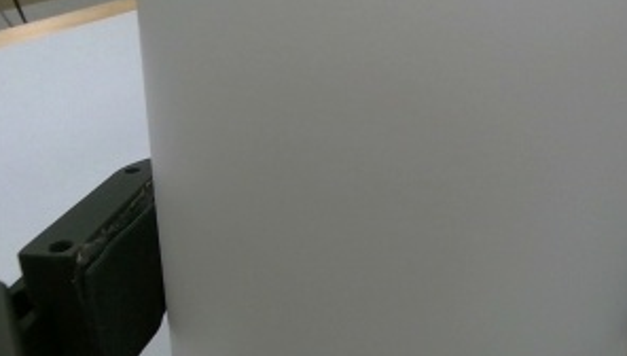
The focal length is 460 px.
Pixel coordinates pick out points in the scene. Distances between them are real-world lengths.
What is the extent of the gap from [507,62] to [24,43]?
1.272 ft

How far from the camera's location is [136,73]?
0.301 metres

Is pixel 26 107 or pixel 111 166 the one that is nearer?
pixel 111 166

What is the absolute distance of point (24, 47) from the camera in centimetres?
33.7

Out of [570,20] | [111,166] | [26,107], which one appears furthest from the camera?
[26,107]

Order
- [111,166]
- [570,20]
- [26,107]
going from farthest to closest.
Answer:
[26,107]
[111,166]
[570,20]

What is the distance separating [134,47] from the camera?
33.0 centimetres

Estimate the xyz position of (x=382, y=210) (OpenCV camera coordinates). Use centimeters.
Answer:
(0.8, 0.4, 5.0)

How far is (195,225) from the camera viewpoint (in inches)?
2.43

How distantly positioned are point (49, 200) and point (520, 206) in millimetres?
216

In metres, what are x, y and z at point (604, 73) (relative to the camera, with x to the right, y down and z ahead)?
(0.030, -0.011, 0.045)

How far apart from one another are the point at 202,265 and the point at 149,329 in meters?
0.029

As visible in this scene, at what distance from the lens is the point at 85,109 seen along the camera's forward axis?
0.888 ft

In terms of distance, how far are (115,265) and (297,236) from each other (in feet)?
0.116

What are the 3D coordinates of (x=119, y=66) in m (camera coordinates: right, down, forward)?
(-0.127, -0.074, 0.309)

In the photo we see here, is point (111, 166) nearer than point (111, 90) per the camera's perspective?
Yes

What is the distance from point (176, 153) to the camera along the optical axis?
60 mm

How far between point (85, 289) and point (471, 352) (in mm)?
54

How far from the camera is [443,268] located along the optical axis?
0.171 ft

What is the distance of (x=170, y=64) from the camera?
5.5 cm

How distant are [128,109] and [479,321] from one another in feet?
0.831

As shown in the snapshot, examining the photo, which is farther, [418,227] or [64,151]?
[64,151]

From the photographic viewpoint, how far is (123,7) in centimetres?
44.4
